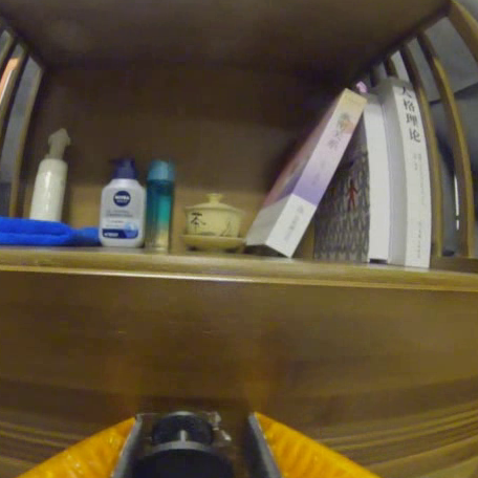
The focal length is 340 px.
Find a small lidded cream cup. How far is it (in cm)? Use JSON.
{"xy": [212, 217], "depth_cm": 38.2}
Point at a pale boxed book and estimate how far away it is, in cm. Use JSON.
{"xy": [305, 173], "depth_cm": 29.1}
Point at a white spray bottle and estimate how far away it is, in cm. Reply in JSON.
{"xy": [49, 177], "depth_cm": 40.0}
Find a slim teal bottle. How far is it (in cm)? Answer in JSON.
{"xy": [160, 203], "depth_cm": 42.8}
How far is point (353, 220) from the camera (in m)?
0.353
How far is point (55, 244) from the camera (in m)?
0.317
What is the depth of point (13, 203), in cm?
42.6
